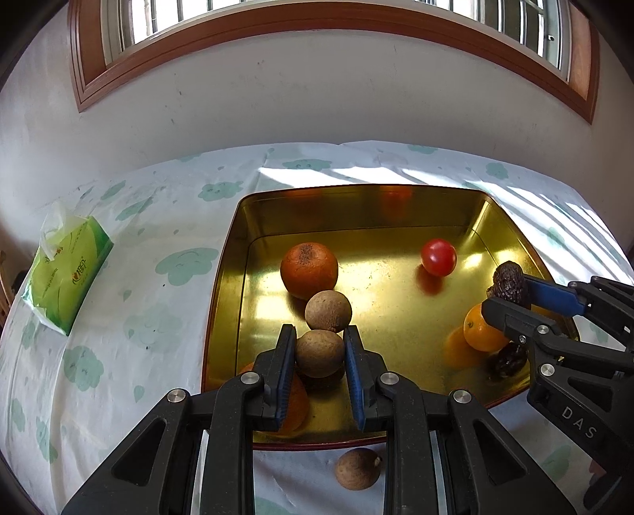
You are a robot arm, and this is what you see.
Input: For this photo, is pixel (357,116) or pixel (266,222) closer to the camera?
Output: Pixel (266,222).
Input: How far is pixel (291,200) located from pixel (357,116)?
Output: Around 0.378 m.
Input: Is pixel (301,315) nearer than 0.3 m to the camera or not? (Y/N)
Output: Y.
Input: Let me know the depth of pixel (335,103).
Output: Around 0.422 m.
